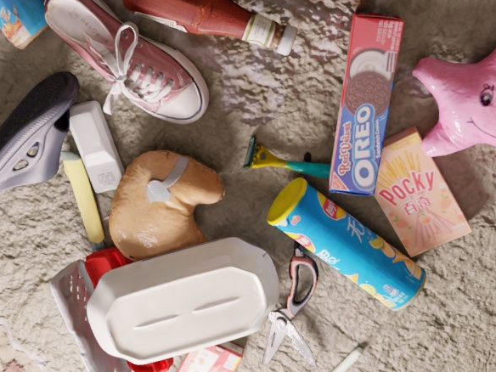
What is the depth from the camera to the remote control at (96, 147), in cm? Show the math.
Edge pixels: (79, 103), (111, 191)
True span across the view ~ 12.5 cm
Apparent span = sqrt((111 - 79)**2 + (191 - 103)**2) = 94 px
Focal length ~ 780 px
Depth = focal length * true span / apparent span = 780 * 12.5 / 94 = 103.7 cm
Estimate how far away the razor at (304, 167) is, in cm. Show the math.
Edge pixels: (247, 154), (330, 165)
True span across the view ~ 10.6 cm
Apparent span = sqrt((330 - 247)**2 + (165 - 154)**2) = 84 px
Depth = focal length * true span / apparent span = 780 * 10.6 / 84 = 98.4 cm
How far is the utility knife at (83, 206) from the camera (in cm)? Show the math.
Edge pixels: (67, 150), (102, 248)
True span across the view ~ 14.6 cm
Apparent span = sqrt((102 - 67)**2 + (248 - 150)**2) = 104 px
Depth = focal length * true span / apparent span = 780 * 14.6 / 104 = 109.5 cm
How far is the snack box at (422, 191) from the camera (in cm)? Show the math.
Edge pixels: (386, 139), (444, 243)
True span across the view ~ 15.1 cm
Apparent span = sqrt((444 - 386)**2 + (243 - 139)**2) = 119 px
Depth = focal length * true span / apparent span = 780 * 15.1 / 119 = 99.0 cm
